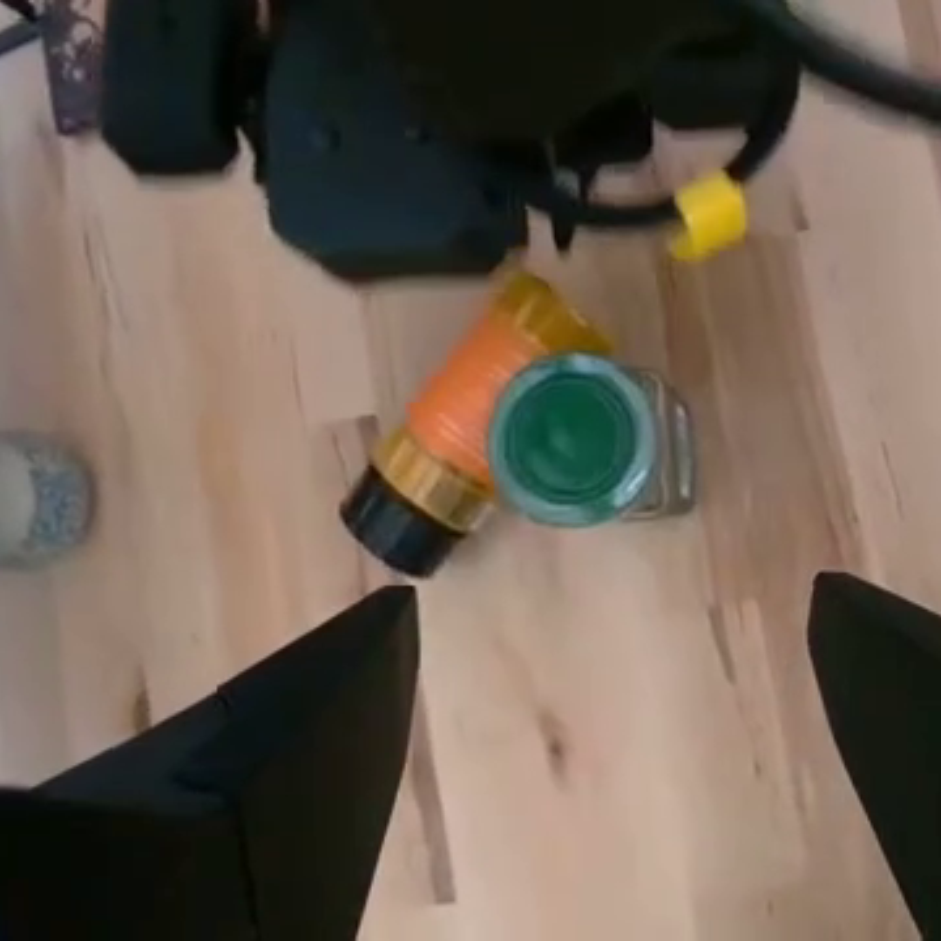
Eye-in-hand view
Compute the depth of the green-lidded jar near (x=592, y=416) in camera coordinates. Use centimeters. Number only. 21.3
